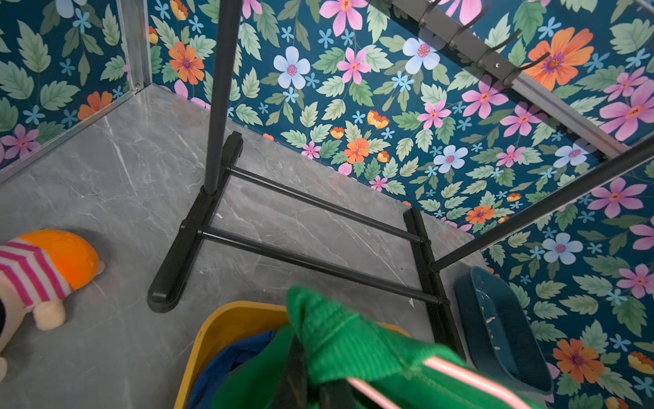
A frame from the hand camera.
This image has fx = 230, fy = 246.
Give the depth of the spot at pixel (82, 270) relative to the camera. Looks like 10.9 in.
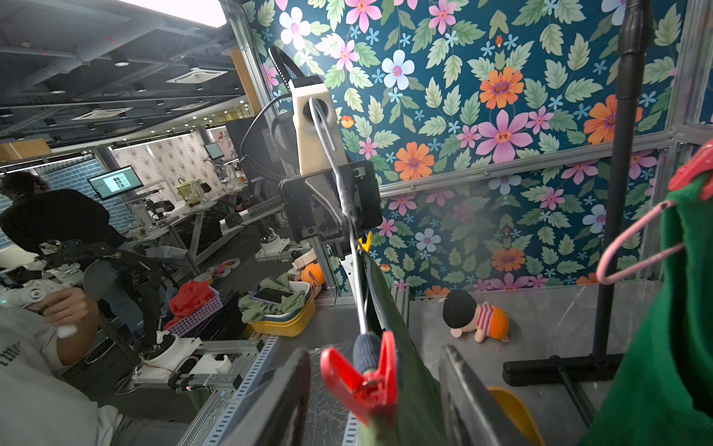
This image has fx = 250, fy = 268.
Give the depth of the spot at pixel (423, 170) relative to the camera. Looks like 30.2 in.
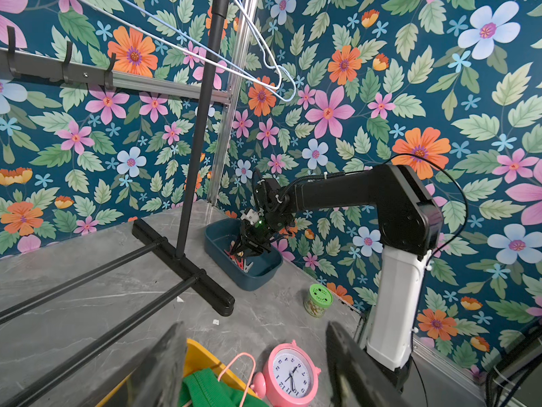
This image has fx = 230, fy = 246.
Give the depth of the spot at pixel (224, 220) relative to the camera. Looks like 30.6 in.
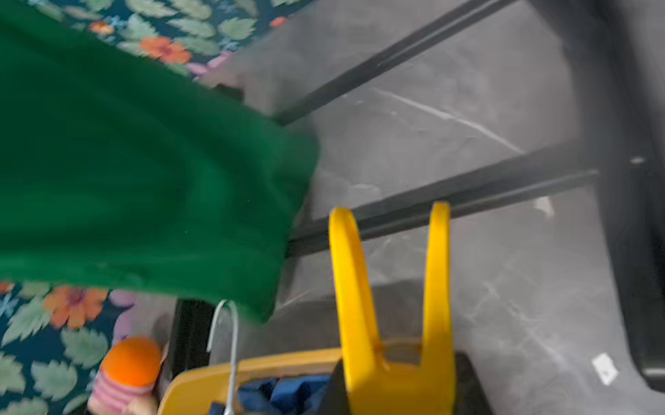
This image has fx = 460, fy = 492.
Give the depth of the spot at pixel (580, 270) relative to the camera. Looks like 11.8 in.
